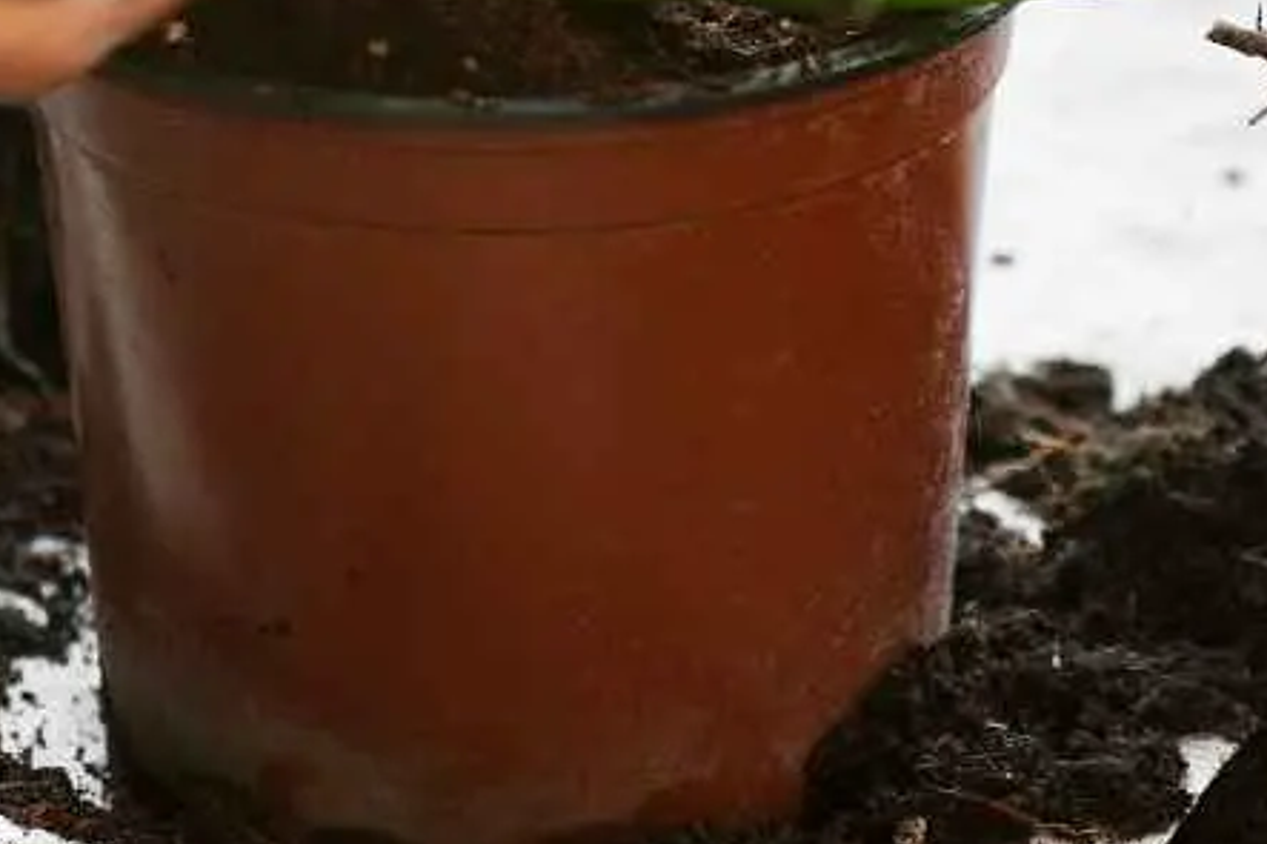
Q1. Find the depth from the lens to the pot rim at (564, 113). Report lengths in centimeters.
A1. 66.9 centimeters.

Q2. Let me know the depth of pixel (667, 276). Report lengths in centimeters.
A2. 68.5 centimeters.

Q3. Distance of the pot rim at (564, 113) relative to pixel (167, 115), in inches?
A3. 2.2 inches.

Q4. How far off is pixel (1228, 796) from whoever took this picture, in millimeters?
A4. 750 millimeters.

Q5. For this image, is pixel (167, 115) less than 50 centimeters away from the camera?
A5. Nope.

